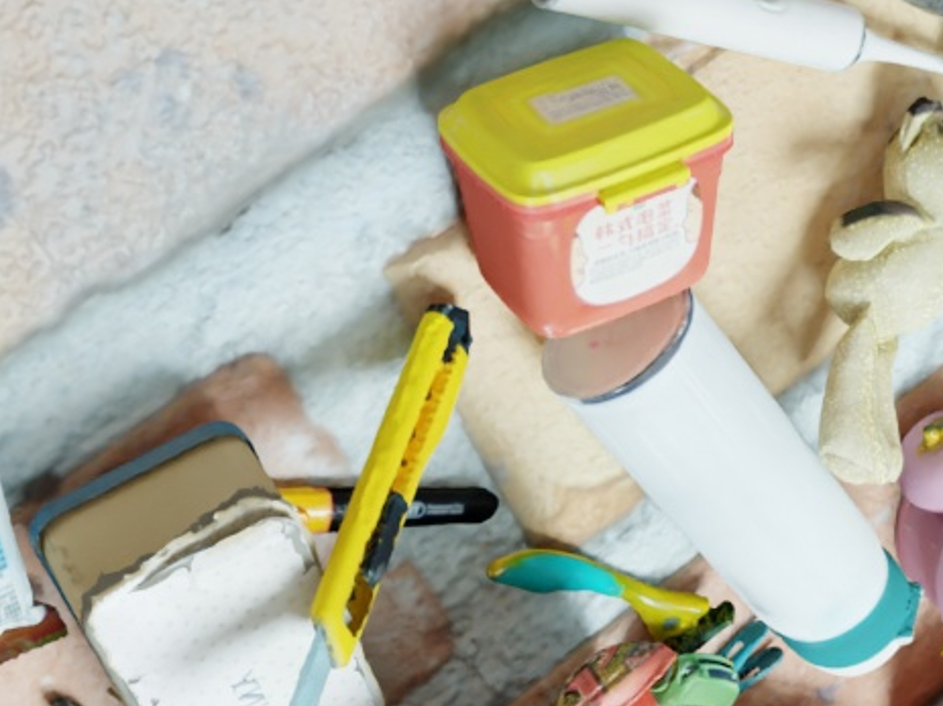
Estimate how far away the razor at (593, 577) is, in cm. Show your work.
Edges: (496, 558), (718, 633)
True size across the view ≈ 10.0 cm
Size in the image = sqrt((718 - 496)^2 + (633 - 558)^2) = 234 px
Focal length ≈ 1870 px
Distance = focal length * true size / size in the image = 1870 * 10.0 / 234 = 79.9 cm
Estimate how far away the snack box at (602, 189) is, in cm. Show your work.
Edges: (460, 216), (733, 121)
True size across the view ≈ 10.4 cm
Size in the image = sqrt((733 - 460)^2 + (216 - 121)^2) = 289 px
Distance = focal length * true size / size in the image = 1870 * 10.4 / 289 = 67.3 cm
